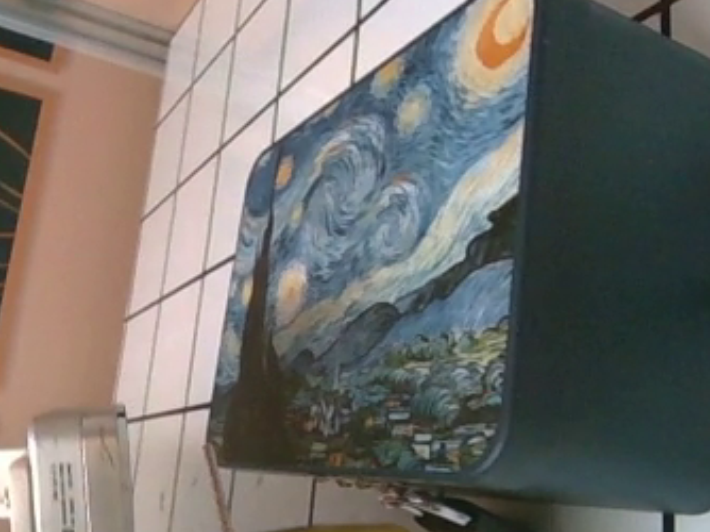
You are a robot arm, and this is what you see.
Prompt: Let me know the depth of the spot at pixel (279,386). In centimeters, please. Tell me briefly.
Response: Estimated at 27.5 cm.

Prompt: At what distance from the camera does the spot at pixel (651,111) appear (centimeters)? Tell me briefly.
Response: The camera is 22.1 cm from the spot at pixel (651,111).

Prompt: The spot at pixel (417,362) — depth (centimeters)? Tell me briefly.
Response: 21.2 cm, roughly.

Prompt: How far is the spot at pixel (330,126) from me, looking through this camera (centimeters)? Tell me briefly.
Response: Maybe 29.2 cm.

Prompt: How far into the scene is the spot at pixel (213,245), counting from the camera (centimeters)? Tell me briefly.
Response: It's roughly 60.7 cm from the lens.

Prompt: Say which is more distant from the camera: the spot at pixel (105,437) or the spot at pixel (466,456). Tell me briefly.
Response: My answer is the spot at pixel (105,437).

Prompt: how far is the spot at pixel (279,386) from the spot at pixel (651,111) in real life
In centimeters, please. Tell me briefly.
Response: approx 13.6 cm

